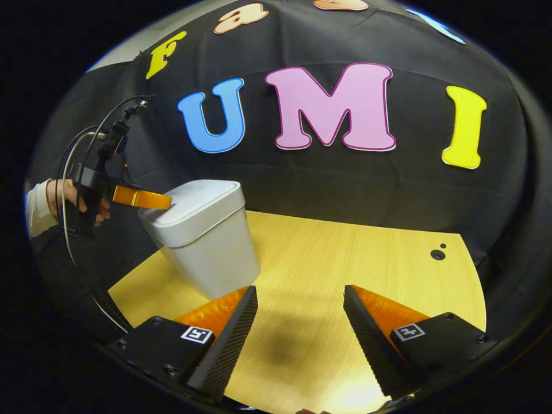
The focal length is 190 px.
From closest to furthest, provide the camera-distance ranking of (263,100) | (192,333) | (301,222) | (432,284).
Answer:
(192,333), (432,284), (263,100), (301,222)

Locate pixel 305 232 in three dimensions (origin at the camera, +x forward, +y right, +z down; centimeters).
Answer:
(66.1, 10.8, 10.4)

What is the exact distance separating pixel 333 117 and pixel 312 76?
0.507 feet

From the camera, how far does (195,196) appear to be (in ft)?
1.141

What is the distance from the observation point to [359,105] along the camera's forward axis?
38.5cm

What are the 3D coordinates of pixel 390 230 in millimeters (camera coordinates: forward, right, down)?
(578, 420, 96)

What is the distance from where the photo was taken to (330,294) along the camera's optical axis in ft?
1.330

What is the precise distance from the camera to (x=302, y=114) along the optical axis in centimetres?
47.4

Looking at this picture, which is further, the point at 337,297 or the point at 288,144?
the point at 288,144

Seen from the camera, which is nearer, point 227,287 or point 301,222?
point 227,287

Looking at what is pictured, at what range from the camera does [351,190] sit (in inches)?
22.31

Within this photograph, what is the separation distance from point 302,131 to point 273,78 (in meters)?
0.219

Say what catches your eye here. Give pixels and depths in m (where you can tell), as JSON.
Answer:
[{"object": "cable", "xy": [65, 171]}, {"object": "wooden table", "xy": [359, 271], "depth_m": 0.454}, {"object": "white garbage bin", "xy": [207, 236], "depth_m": 0.322}]

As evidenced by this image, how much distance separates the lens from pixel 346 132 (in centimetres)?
45.4

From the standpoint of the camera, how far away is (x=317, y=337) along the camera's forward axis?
298 mm

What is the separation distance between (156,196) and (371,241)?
62.2cm

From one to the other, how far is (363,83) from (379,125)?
5.72 inches

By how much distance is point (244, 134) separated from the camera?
23.51 inches
